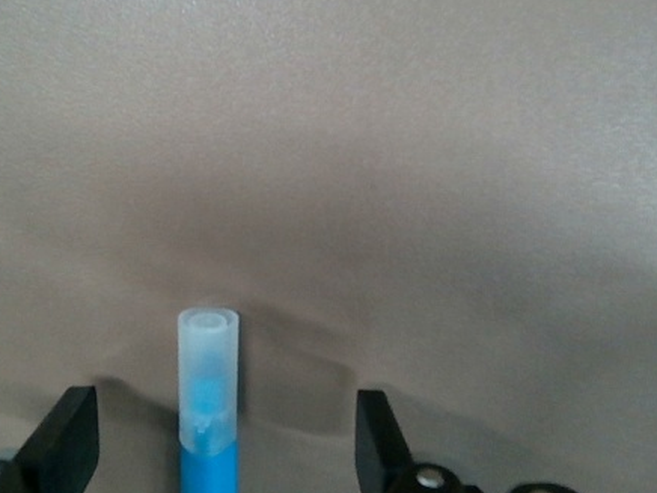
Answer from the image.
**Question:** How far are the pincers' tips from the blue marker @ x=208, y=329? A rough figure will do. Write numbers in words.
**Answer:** thirty-two millimetres

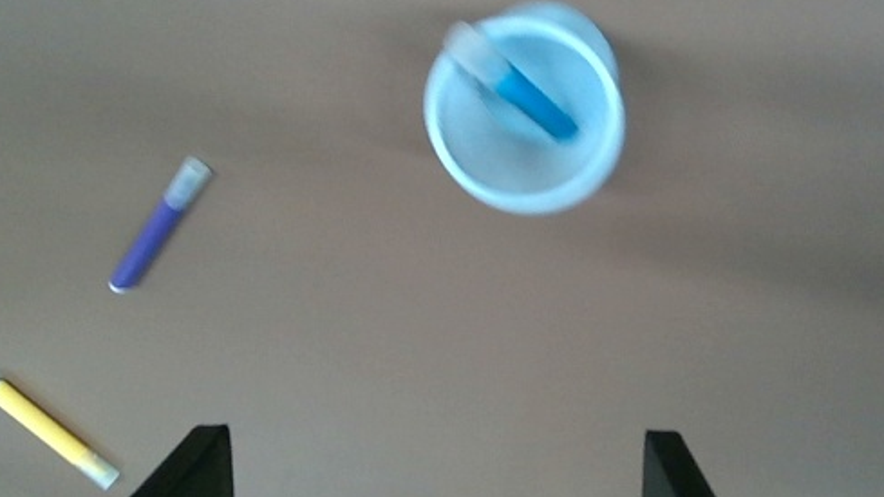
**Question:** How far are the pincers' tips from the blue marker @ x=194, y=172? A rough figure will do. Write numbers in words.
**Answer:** three hundred sixty-six millimetres

